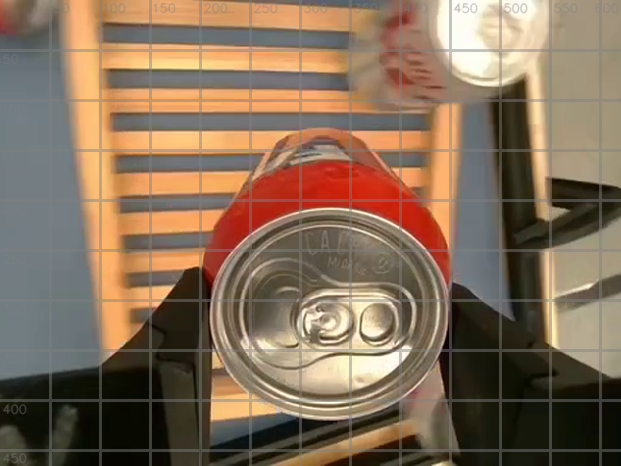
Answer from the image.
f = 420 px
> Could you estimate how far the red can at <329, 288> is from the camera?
About 8.8 centimetres
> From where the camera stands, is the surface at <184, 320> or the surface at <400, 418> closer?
The surface at <184, 320>
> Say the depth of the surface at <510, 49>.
About 18.6 centimetres
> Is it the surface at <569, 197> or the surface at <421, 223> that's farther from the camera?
The surface at <569, 197>
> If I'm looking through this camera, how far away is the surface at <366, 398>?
About 9.3 centimetres
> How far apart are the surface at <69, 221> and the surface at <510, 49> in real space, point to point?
About 27.0 centimetres
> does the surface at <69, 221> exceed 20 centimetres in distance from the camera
Yes
